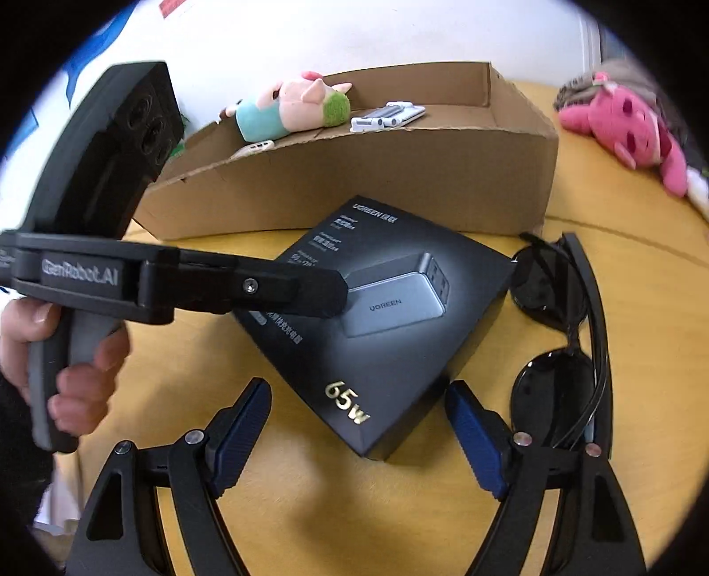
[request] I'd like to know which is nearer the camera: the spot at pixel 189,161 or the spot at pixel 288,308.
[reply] the spot at pixel 288,308
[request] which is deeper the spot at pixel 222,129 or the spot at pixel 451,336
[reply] the spot at pixel 222,129
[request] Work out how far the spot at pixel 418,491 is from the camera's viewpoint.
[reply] 9.0cm
